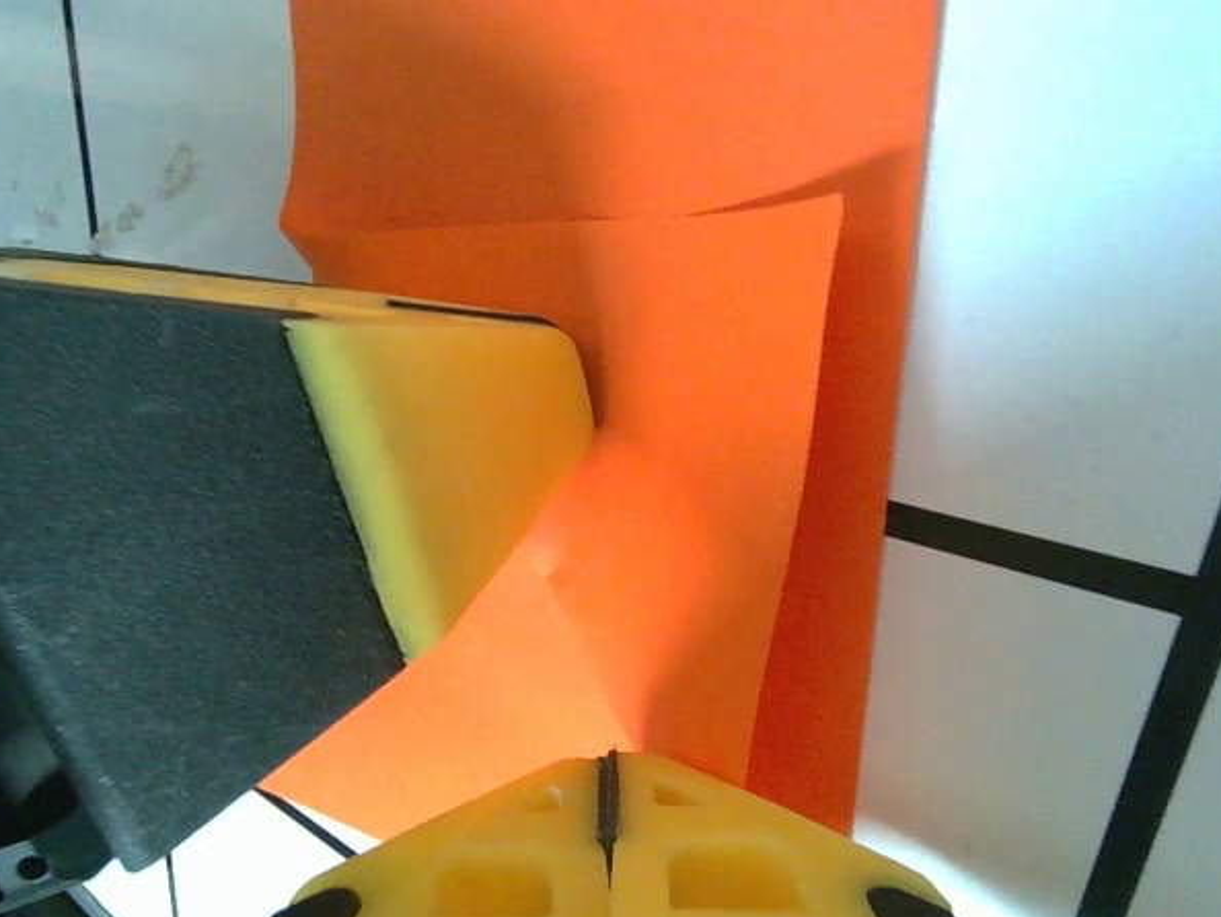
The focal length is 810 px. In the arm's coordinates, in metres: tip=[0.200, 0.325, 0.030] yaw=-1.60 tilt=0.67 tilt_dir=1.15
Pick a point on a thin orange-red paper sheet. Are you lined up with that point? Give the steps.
Thin orange-red paper sheet: at (757, 371)
Where the gripper would land if lowered vertically: (689, 736)
Gap right in the picture ~ 0.009 m
Gap up in the picture ~ 0.047 m
Picture right, in the arm's axes = (cos(yaw), sin(yaw)) = (cos(-1.60), sin(-1.60)) = (-0.029, -1.000)
Picture up, in the arm's axes = (-sin(yaw), cos(yaw)) = (1.000, -0.029)
Move = gap right * picture right + gap up * picture up = 0.009 * (-0.029, -1.000) + 0.047 * (1.000, -0.029) = (0.047, -0.010) m
New position = tip + move = (0.200, 0.325) + (0.047, -0.010) = (0.247, 0.315) m
Distance to move = sqrt(0.047**2 + (-0.010)**2) = 0.048 m
Lined up (within 0.02 m)? 0.048 >= 0.02, so no
